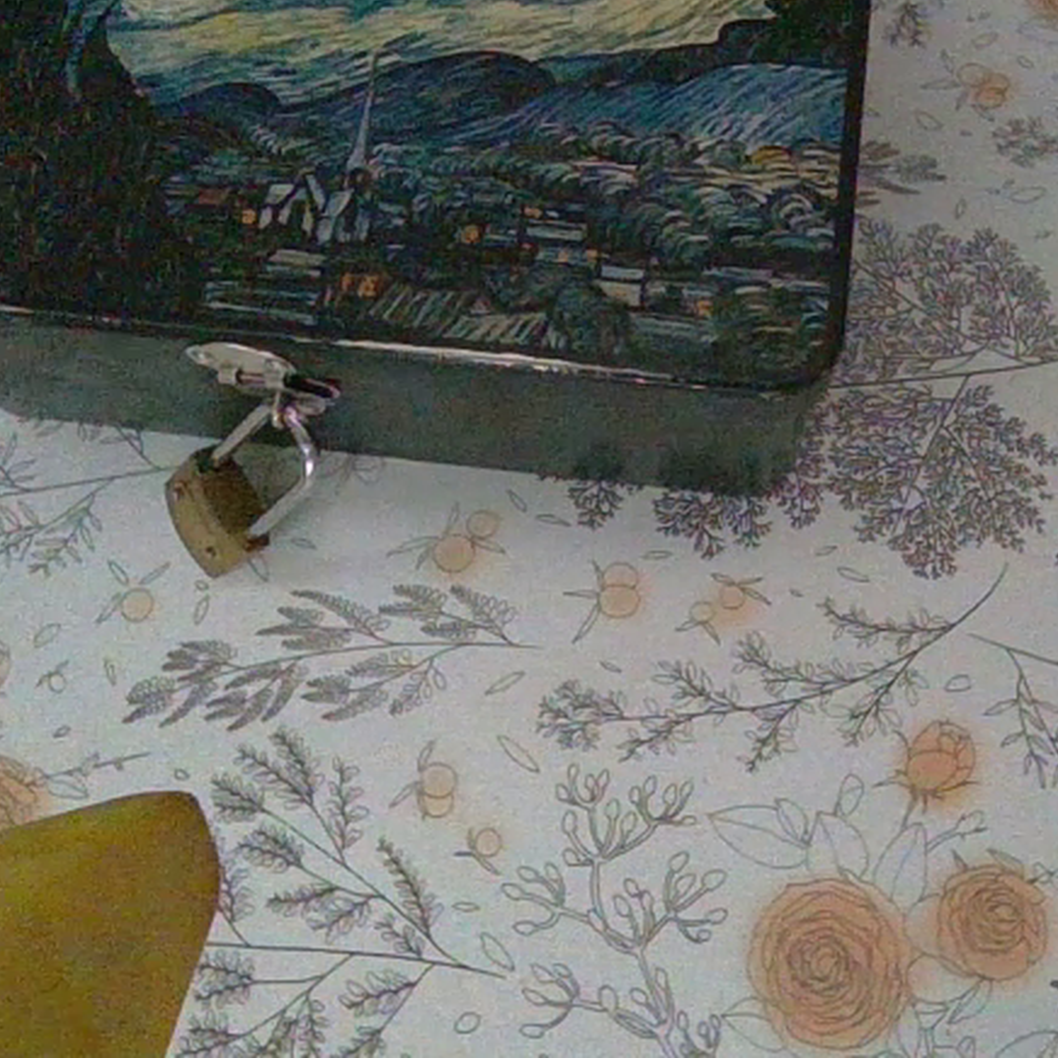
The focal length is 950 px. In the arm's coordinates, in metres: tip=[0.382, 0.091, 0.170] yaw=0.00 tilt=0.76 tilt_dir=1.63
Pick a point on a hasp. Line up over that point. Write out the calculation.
Hasp: at (253, 372)
Going straight down, the gripper lands at: (710, 808)
Error right in the picture: about -0.093 m
Error up in the picture: about 0.089 m
Picture right, in the arm's axes = (cos(yaw), sin(yaw)) = (cos(0.00), sin(0.00)) = (1.000, 0.000)
Picture up, in the arm's axes = (-sin(yaw), cos(yaw)) = (0.000, 1.000)
Move = error right * picture right + error up * picture up = -0.093 * (1.000, 0.000) + 0.089 * (0.000, 1.000) = (-0.093, 0.089) m
Goal = tip + move = (0.382, 0.091) + (-0.093, 0.089) = (0.289, 0.180) m
Length of the move = sqrt((-0.093)^2 + 0.089^2) = 0.129 m
Lined up before moving (within 0.02 m)? 0.129 >= 0.02, so no
